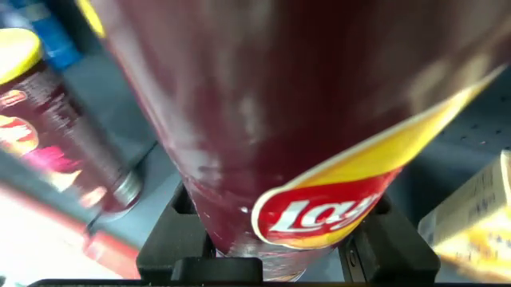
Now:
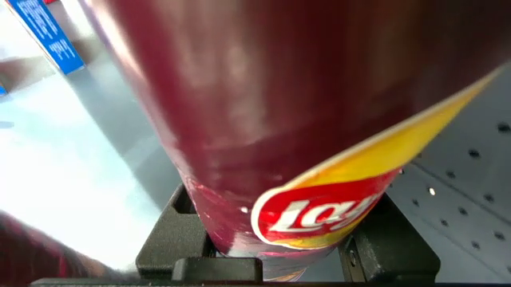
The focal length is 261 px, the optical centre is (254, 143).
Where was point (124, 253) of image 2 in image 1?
hidden
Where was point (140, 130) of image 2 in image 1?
[104, 110]
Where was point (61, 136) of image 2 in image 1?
hidden
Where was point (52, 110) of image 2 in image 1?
hidden
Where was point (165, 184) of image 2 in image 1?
[134, 130]
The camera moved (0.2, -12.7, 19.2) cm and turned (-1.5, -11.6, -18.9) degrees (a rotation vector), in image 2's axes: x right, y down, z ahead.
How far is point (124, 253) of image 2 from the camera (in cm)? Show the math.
Match in image 1: hidden, so can't triangulate
Depth ≈ 23.1 cm
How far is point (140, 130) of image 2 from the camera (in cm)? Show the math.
Match in image 1: (104, 110)
Lens distortion: small
Corrected for the turn = (104, 110) rotated by (1.5, 11.6, 18.9) degrees = (184, 71)
Disparity in y = 71 − 130 = -59 px
Pixels from centre = 71 − 143 = -72 px
Depth = (focal length × move down − pixels from centre × move ahead) / disparity = (261 × (-12.7) − (-72) × 19.2) / (-59) = (-3314.7 − (-1382.4)) / (-59) = -1932.3 / (-59) = 32.8 cm
